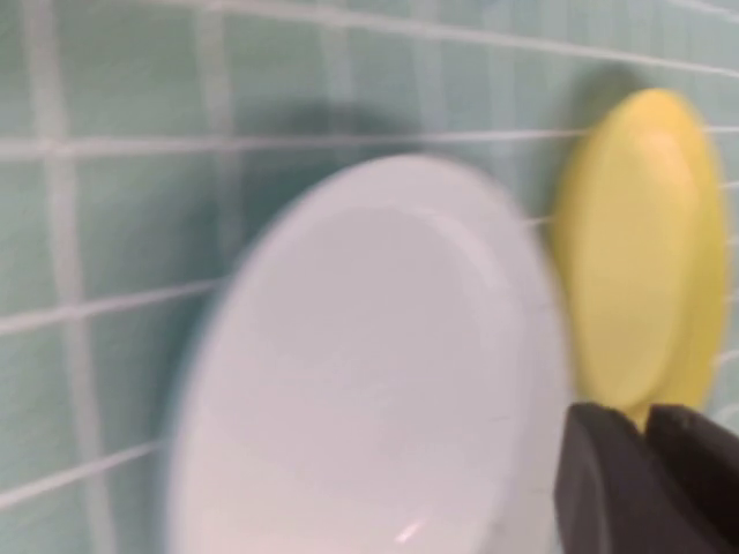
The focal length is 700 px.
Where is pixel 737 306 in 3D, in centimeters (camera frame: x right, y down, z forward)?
(24.9, 1.3, 46.9)

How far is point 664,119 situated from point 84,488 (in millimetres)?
345

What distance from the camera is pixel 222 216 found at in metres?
0.223

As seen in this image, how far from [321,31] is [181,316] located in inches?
4.51

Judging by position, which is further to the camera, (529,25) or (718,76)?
(718,76)

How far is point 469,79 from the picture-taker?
0.990 ft

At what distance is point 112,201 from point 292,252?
0.204 ft

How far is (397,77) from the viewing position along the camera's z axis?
0.274 m

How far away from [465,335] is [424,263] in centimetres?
3.9

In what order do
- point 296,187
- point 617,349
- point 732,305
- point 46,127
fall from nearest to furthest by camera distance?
1. point 46,127
2. point 296,187
3. point 617,349
4. point 732,305

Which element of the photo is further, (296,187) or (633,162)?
(633,162)

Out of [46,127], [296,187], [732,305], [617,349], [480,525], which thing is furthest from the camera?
[732,305]

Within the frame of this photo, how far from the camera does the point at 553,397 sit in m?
0.311

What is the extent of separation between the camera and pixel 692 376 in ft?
1.328

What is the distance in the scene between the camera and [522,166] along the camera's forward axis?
1.060ft

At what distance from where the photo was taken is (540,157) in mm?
332

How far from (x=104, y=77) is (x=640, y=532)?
0.597 ft

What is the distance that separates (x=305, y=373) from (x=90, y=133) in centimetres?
10.3

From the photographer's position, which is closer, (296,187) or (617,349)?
(296,187)

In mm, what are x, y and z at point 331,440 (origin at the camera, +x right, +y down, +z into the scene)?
(-11, 55, 250)

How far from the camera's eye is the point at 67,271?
0.192 meters

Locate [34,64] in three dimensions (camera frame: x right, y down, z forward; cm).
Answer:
(-8.7, -5.9, 18.7)

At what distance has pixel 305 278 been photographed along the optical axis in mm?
244
